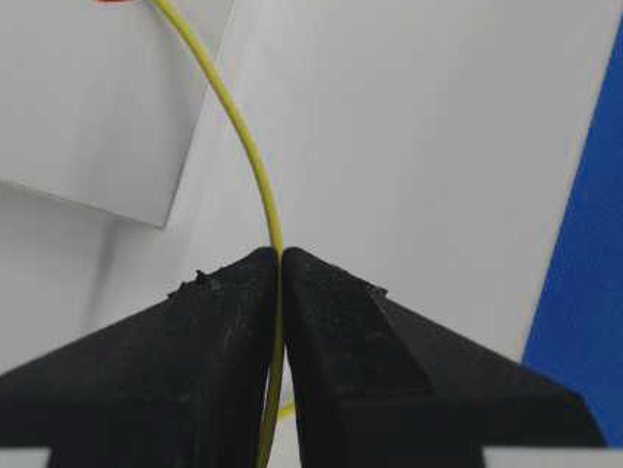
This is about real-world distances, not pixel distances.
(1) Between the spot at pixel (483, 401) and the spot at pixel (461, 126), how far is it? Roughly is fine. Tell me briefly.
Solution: Roughly 151 mm.
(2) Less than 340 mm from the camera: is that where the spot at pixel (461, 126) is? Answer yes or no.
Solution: Yes.
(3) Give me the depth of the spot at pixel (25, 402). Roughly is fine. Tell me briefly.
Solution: 76 mm or so.
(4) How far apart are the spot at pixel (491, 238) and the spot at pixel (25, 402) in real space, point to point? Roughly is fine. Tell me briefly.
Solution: roughly 165 mm
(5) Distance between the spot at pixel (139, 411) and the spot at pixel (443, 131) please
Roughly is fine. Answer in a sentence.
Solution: My estimate is 159 mm.
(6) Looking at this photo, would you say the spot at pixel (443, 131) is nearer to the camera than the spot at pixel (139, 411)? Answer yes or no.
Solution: No.
